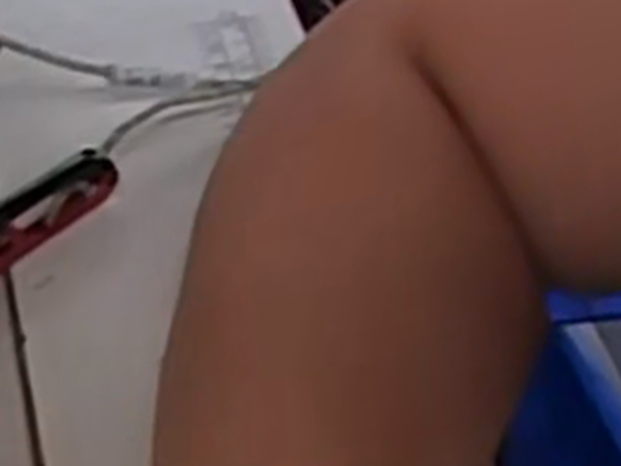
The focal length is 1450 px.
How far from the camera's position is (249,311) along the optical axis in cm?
33.1

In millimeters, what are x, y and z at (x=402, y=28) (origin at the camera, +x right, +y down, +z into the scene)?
(23, -50, 365)

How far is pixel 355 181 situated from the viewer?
341 mm

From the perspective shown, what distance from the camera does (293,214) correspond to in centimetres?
33.9

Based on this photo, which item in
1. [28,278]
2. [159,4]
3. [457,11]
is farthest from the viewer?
[159,4]

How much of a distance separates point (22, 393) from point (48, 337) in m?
0.02

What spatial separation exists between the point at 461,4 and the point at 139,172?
4.71 inches

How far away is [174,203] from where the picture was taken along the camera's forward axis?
43.6cm

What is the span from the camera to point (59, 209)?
16.43 inches

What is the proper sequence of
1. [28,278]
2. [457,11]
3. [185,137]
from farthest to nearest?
1. [185,137]
2. [28,278]
3. [457,11]

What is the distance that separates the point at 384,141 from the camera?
1.133ft

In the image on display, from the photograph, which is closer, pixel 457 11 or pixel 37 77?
pixel 457 11

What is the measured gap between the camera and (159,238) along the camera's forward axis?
16.62 inches

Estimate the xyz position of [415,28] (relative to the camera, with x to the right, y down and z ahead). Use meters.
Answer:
(0.026, -0.051, 0.367)

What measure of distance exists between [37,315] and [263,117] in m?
0.09

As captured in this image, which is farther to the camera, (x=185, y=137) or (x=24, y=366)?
(x=185, y=137)

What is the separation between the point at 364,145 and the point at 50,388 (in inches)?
4.36

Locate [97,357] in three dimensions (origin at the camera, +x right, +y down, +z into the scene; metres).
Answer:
(-0.057, 0.034, 0.389)

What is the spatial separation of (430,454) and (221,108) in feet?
0.59

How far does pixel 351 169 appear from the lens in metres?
0.34

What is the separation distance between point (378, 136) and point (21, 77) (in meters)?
0.17

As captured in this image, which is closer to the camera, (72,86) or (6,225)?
(6,225)

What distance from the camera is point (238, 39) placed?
493 millimetres
